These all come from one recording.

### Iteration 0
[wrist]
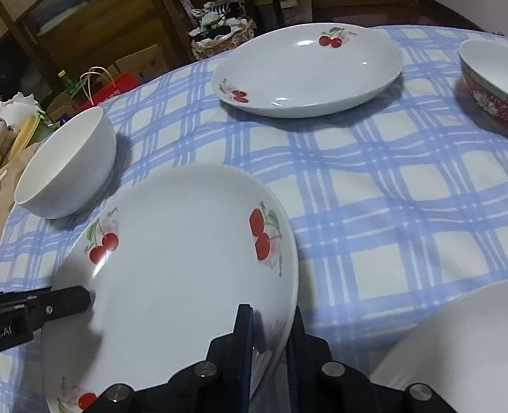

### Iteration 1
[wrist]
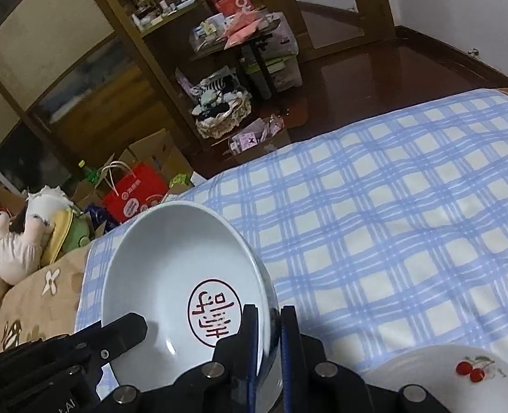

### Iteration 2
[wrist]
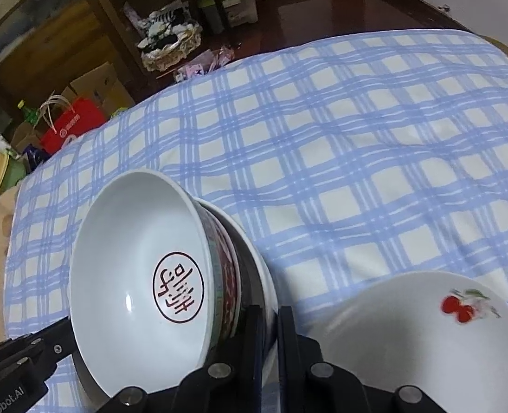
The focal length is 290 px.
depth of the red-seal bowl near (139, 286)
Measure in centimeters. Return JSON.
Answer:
{"result_cm": 16.0}
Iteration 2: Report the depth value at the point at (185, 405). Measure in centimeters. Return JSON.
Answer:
{"result_cm": 5.8}
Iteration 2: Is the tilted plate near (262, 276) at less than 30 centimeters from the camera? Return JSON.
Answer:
{"result": true}
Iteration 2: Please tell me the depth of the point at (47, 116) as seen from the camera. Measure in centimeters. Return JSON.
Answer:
{"result_cm": 80.6}
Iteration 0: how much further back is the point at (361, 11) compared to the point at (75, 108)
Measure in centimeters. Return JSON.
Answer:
{"result_cm": 57.5}
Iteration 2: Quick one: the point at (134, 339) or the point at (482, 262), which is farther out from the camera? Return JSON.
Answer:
{"result": "point at (482, 262)"}
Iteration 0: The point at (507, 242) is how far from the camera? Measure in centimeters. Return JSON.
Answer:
{"result_cm": 12.4}
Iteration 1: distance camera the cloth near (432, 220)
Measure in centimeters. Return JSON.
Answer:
{"result_cm": 28.2}
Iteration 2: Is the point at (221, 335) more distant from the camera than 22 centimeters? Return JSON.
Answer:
{"result": false}
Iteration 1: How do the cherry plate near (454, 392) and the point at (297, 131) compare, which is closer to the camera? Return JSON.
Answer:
{"result": "cherry plate near (454, 392)"}
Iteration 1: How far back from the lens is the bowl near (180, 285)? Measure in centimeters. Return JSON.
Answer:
{"result_cm": 16.6}
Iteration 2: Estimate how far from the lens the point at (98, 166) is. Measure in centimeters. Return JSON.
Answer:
{"result_cm": 36.5}
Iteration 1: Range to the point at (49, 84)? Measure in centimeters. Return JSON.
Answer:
{"result_cm": 103.3}
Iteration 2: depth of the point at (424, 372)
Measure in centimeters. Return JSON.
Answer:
{"result_cm": 15.3}
